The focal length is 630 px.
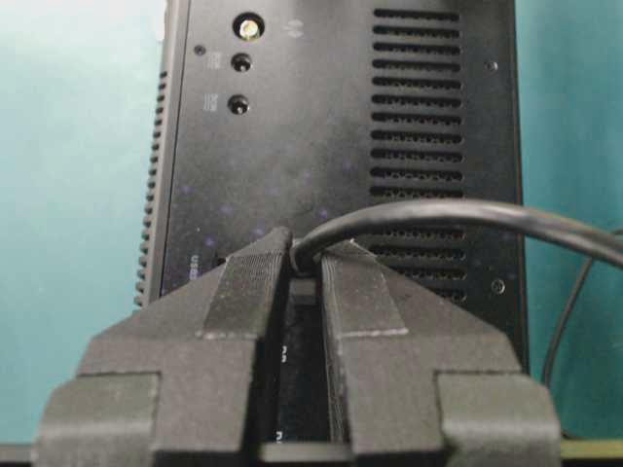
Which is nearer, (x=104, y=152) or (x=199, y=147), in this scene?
(x=199, y=147)

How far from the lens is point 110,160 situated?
0.386 metres

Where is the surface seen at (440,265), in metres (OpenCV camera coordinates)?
(0.041, 0.007, 0.194)

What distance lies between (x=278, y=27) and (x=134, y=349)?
0.480ft

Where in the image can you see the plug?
(304, 290)

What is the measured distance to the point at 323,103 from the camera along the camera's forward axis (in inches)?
7.96

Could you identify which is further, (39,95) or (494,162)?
(39,95)

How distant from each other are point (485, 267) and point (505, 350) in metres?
0.111

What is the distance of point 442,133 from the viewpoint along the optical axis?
0.202m

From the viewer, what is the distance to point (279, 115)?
0.659 ft

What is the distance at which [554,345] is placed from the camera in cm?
36.0

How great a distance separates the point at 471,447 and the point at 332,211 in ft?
0.422

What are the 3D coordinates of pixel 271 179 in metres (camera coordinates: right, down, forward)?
(-0.011, -0.020, 0.197)

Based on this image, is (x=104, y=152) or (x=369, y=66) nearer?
(x=369, y=66)

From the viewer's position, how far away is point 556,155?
1.316ft

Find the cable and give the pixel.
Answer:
[437,217]

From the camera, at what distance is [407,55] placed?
20.7cm

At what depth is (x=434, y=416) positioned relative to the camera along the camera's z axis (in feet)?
0.247
